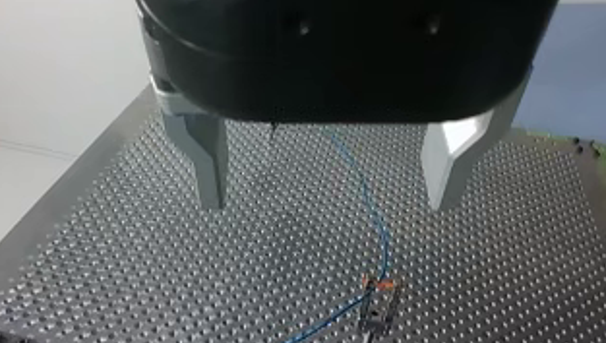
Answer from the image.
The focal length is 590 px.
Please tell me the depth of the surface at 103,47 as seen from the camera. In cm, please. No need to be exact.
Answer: Maybe 170 cm.
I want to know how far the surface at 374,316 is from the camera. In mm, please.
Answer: Roughly 526 mm from the viewpoint.
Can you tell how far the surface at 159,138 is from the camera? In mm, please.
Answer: About 940 mm from the camera.
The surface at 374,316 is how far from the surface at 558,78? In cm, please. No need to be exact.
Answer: My estimate is 92 cm.
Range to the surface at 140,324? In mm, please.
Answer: 641 mm.
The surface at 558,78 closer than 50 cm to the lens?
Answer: no
